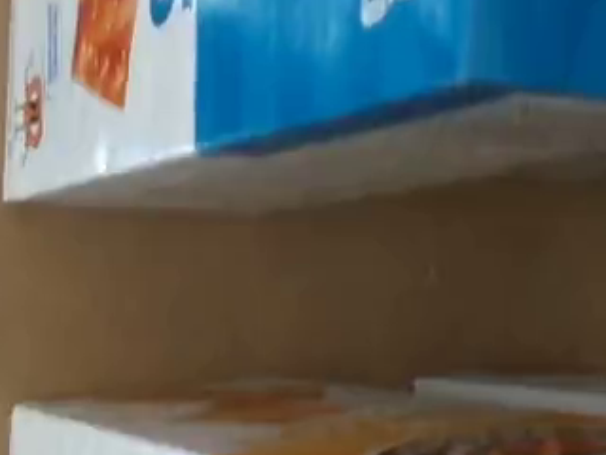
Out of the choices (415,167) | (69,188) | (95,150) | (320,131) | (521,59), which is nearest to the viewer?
(521,59)

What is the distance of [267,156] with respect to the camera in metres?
0.199

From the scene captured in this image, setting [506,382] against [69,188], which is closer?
[69,188]

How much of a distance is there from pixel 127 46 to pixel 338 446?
90 millimetres

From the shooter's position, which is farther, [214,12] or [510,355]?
[510,355]

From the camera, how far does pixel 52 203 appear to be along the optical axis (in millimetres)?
310

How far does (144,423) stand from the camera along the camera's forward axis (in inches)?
9.59

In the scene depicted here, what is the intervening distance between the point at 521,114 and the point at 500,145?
30 mm

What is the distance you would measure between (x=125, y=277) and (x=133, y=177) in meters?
0.093

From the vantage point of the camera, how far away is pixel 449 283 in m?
0.377

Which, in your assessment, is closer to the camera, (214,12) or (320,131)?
(320,131)

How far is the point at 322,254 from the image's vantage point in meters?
0.355

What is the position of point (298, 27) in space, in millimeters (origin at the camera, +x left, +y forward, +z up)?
(1, 163, 29)

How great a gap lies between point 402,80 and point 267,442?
3.35 inches

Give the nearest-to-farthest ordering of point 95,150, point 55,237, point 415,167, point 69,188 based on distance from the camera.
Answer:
point 415,167, point 95,150, point 69,188, point 55,237

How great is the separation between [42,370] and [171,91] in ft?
0.433

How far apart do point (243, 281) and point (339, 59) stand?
0.195m

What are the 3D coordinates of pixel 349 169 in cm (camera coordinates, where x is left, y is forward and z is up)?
(-0.9, 22.2, 1.1)

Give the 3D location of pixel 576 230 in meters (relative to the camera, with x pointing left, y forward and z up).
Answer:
(-0.098, 0.405, -0.001)

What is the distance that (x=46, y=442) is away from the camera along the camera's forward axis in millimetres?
277

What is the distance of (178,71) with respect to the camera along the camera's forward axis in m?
0.202

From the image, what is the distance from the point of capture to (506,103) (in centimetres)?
13.9

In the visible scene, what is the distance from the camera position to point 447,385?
352 millimetres
